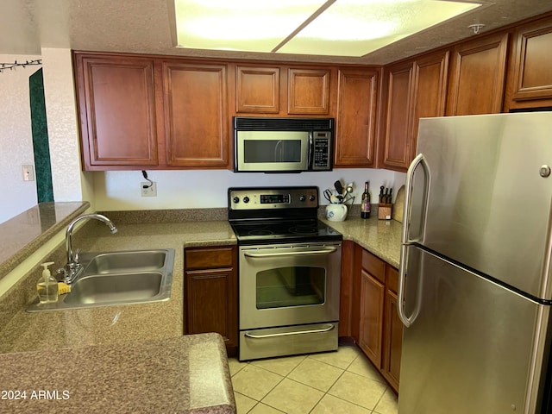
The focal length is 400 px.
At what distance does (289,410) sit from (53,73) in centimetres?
241

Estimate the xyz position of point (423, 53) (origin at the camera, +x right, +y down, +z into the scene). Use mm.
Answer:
(872, -903, 2375)

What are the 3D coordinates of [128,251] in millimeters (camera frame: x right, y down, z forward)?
(-845, 254, 2301)

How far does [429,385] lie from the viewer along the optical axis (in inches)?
71.8

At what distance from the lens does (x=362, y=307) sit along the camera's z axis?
8.89ft

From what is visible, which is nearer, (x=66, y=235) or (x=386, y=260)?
(x=66, y=235)

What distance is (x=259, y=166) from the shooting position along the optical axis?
275 centimetres

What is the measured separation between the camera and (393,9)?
1625mm

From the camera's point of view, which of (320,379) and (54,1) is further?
(320,379)

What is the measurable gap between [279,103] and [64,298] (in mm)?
1792

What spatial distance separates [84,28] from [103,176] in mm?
1197

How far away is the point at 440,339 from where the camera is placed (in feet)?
5.69

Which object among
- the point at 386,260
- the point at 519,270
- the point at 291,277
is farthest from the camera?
the point at 291,277

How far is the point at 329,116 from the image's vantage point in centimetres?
286

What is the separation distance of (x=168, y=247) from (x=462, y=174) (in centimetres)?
161

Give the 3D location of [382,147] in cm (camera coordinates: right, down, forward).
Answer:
(78, -44, 293)

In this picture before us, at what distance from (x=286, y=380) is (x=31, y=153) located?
2391 millimetres

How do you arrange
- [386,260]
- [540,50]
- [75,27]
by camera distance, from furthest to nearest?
[386,260], [75,27], [540,50]

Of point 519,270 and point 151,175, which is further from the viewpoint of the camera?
point 151,175

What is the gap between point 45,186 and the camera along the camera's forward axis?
296 cm

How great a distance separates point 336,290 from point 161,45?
6.22 feet

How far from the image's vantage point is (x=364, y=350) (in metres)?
2.72

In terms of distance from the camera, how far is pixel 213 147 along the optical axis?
2.72 meters
